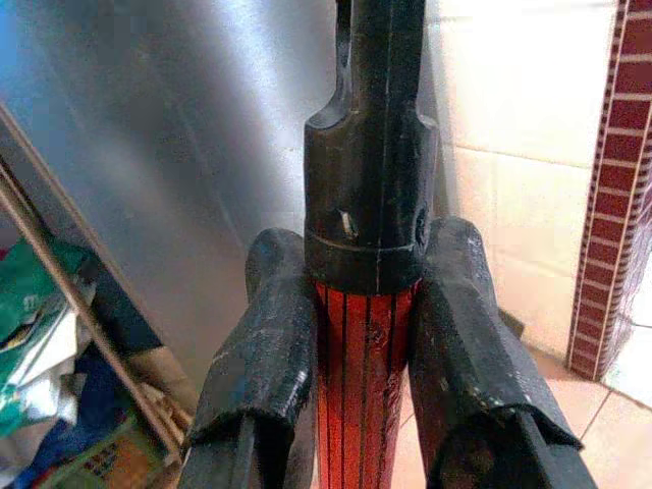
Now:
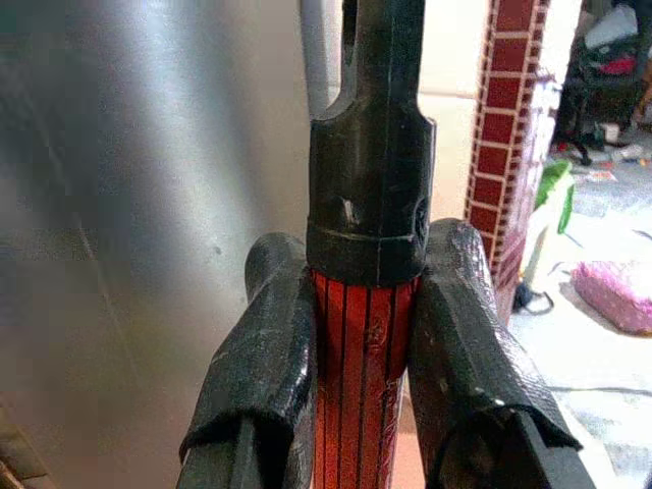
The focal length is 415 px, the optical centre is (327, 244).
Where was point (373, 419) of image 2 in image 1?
on the gripper
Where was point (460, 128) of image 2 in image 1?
[594, 47]
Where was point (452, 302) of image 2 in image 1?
on the gripper
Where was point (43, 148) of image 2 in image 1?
[185, 127]
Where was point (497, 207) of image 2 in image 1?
[641, 132]
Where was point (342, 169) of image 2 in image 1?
on the gripper
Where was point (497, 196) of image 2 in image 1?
[642, 119]
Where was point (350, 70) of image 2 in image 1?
on the gripper
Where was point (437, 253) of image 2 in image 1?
on the gripper
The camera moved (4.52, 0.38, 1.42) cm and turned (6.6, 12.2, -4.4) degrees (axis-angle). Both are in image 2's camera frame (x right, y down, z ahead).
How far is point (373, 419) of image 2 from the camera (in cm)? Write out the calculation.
Match in image 1: it moves with the camera, so can't triangulate
Depth by eye ≈ 8.9 cm
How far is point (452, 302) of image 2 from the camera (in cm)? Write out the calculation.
Match in image 1: it moves with the camera, so can't triangulate
Depth by eye ≈ 6.9 cm
